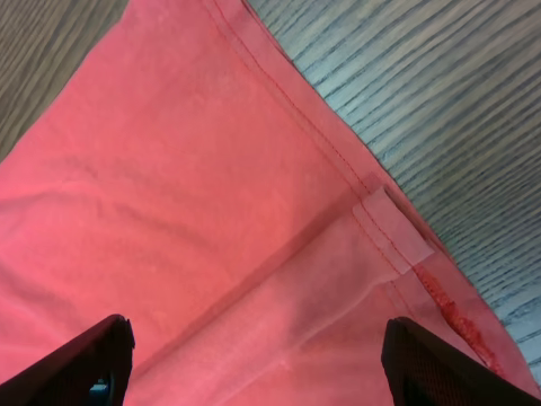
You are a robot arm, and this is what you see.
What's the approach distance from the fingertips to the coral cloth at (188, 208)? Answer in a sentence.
It's 12.7 cm.

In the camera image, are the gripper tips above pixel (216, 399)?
Yes.

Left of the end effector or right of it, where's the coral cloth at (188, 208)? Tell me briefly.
From what I can see, left.

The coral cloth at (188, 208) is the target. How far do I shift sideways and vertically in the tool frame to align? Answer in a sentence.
Go 4.2 cm left and 2.4 cm down.

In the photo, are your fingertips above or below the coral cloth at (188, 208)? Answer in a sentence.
In the photo, the fingertips are below the coral cloth at (188, 208).

